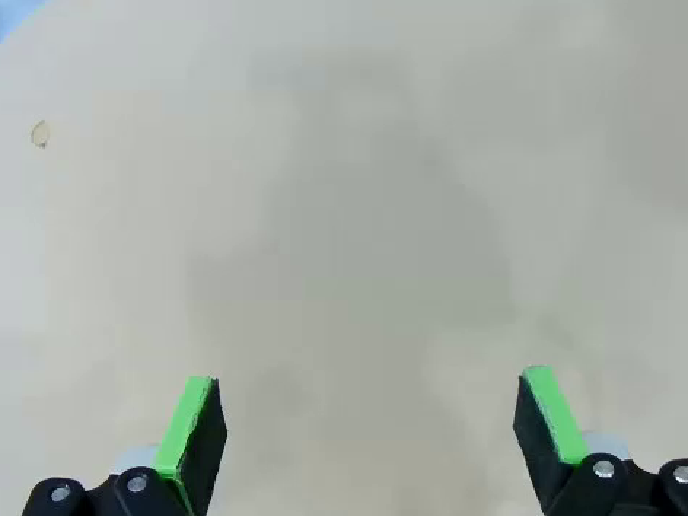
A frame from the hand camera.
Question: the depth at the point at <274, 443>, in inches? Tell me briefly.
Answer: Roughly 10.0 in.

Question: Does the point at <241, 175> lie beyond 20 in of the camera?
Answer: no

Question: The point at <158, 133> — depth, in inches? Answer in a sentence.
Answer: It's roughly 11.0 in from the lens.

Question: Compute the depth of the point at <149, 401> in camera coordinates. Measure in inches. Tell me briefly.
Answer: 10.5 in from the camera.

